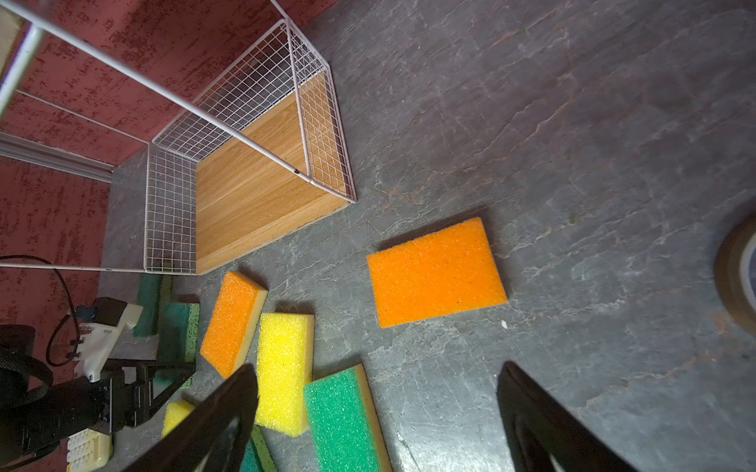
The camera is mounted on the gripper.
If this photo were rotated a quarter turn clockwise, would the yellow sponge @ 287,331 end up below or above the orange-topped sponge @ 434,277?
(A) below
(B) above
B
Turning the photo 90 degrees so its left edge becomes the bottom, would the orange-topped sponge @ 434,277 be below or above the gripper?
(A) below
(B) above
B
